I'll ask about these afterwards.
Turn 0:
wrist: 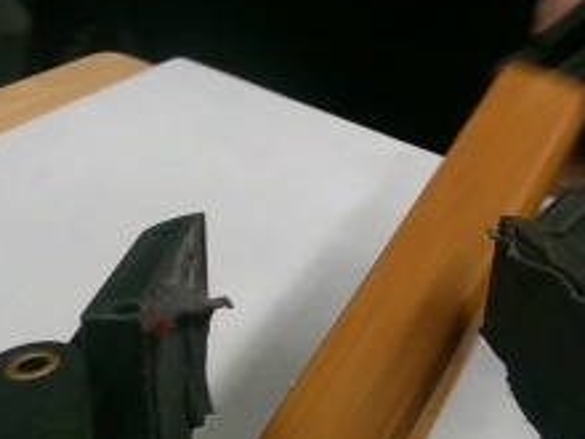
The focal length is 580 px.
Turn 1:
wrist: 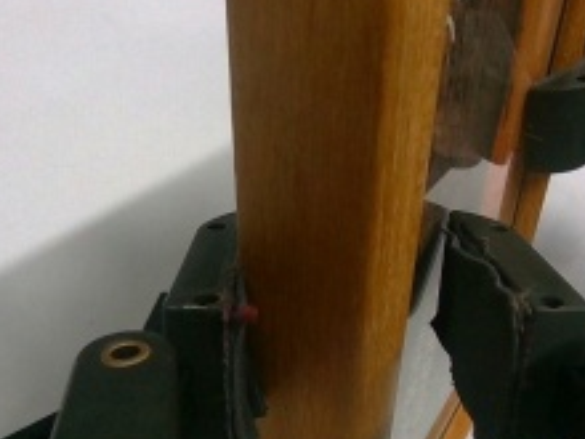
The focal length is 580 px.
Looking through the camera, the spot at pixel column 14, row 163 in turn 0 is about 0.417 m away.
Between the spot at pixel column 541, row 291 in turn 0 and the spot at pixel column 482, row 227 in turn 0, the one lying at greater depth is the spot at pixel column 482, row 227 in turn 0.
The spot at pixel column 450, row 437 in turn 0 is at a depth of 0.291 m.
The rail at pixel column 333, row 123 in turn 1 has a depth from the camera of 0.063 m.
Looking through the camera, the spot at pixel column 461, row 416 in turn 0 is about 0.303 m away.
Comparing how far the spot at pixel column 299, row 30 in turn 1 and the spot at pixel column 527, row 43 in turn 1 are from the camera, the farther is the spot at pixel column 527, row 43 in turn 1.
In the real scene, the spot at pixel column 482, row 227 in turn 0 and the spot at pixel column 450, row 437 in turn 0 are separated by 0.173 m, point to point.
